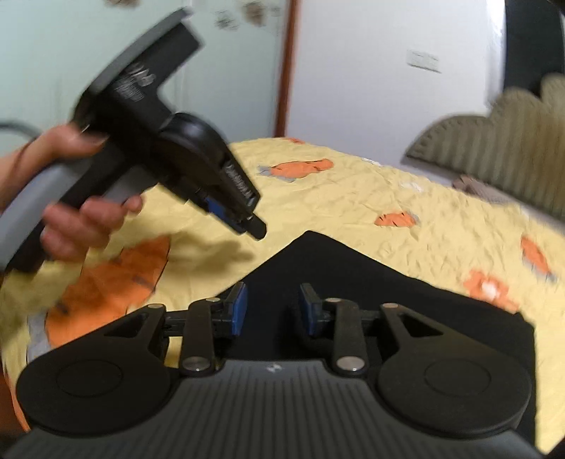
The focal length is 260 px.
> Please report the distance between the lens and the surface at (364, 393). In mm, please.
46 millimetres.
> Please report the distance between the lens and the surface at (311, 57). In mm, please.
1355 millimetres.
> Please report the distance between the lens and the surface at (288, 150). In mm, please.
834 millimetres.
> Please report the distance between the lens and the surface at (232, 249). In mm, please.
342 millimetres.
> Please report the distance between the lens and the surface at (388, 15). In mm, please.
1004 millimetres.
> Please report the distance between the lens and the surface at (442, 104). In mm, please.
1058 millimetres.
